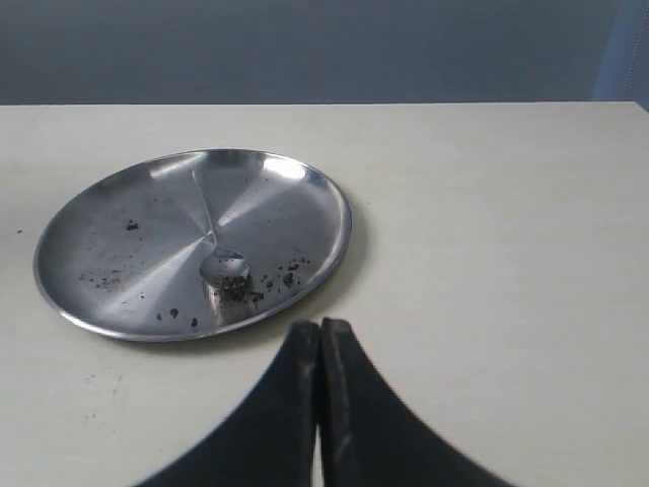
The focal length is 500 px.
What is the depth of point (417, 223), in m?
0.435
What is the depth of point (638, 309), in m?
0.349
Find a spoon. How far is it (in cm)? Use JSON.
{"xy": [218, 250], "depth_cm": 40.5}
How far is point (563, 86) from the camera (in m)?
0.812
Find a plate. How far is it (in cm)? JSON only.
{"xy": [295, 203], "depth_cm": 45.7}
